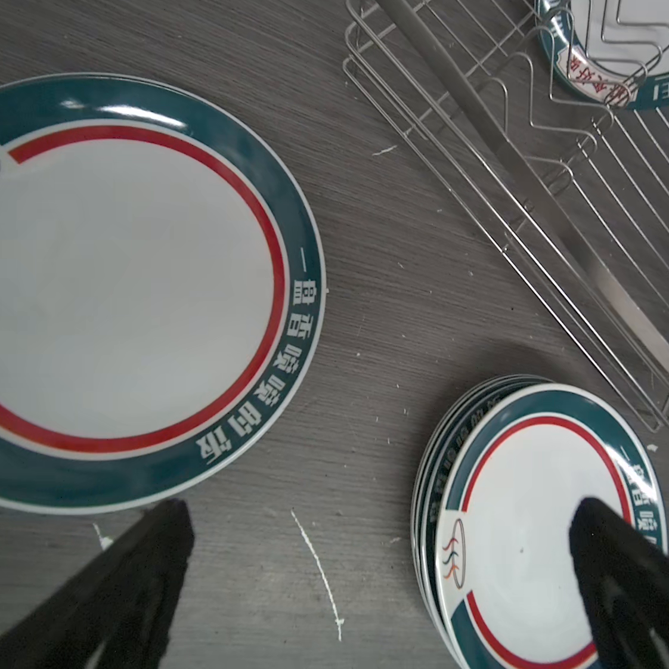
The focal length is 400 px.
What's the along-axis gap between the gripper tips and the plate near (80, 265)?
A: 22.4 cm B: 4.6 cm C: 13.2 cm D: 7.8 cm
C

Looking through the gripper camera, what's the vertical distance between the gripper's aim line and the plate near (80, 265)?
0.8 cm up

Operator check: the plate near (80, 265) left or right of TCP?
A: right B: left
B

